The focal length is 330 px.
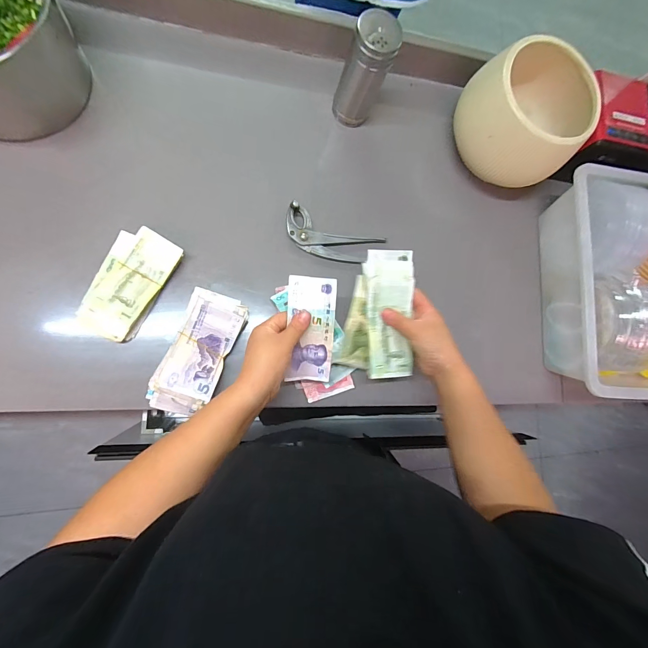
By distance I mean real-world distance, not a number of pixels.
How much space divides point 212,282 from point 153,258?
7.9 cm

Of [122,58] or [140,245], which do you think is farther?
[122,58]

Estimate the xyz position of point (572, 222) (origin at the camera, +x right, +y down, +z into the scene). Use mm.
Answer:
(368, -150, 488)

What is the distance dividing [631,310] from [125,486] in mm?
601

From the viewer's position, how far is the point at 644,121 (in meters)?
0.489

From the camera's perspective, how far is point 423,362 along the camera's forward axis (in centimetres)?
41.7

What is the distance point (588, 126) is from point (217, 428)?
0.621m

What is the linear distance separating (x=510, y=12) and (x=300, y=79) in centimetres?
158.1

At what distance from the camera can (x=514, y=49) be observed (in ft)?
1.444

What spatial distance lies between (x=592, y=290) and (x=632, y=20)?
209.1 centimetres

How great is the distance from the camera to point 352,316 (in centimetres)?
42.8

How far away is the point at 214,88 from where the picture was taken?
56.0cm

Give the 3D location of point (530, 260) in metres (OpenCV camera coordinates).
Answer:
(0.366, -0.113, 0.583)

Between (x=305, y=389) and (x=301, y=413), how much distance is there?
24.3 centimetres

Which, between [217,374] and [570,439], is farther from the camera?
[570,439]

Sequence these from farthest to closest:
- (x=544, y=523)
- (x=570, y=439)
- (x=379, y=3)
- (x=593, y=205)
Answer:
(x=570, y=439) > (x=379, y=3) > (x=593, y=205) > (x=544, y=523)

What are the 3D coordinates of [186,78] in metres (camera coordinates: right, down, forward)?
(-0.226, -0.402, 0.539)

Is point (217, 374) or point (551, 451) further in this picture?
point (551, 451)

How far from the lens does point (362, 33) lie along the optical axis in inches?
15.96

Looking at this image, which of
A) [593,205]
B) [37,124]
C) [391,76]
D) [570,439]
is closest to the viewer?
[37,124]

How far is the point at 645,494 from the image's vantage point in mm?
1366

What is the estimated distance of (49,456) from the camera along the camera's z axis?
1.033m

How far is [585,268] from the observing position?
46.9 cm
